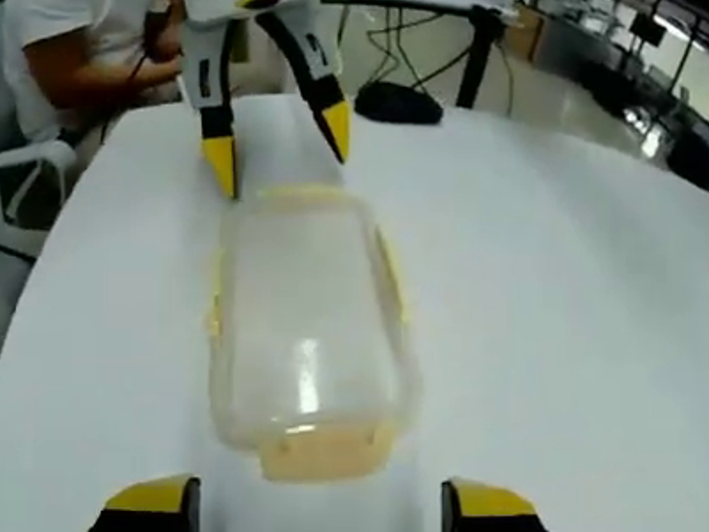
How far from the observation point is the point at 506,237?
0.29m

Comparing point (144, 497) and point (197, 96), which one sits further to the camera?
point (197, 96)

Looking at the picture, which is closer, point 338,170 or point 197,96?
point 197,96

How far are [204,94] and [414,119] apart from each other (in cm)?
24.4

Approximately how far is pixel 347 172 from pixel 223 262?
0.447 ft

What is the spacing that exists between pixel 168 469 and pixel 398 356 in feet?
0.45

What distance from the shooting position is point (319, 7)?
203 millimetres

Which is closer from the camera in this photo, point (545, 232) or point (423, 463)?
point (423, 463)

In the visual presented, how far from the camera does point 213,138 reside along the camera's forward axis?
0.739 feet

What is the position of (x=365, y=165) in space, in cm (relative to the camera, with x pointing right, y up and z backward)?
(1.0, 8.9, -32.3)

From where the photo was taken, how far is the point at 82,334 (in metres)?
0.18

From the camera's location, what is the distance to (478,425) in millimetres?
182

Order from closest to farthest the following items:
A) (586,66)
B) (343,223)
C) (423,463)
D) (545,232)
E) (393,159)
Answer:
(423,463) → (343,223) → (545,232) → (393,159) → (586,66)

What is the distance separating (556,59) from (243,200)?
4.73 m

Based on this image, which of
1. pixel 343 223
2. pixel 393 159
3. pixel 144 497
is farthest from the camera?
pixel 393 159

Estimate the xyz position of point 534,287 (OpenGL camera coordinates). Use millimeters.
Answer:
(134, -12, -255)

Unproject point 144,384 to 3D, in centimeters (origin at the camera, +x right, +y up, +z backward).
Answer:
(-11.3, -6.1, -17.1)

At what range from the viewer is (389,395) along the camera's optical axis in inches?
7.37

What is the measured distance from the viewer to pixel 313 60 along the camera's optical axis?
221 millimetres

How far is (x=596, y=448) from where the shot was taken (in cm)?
17.7

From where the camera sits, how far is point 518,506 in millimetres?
82

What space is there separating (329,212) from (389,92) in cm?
20.0

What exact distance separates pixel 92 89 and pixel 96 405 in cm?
66.0
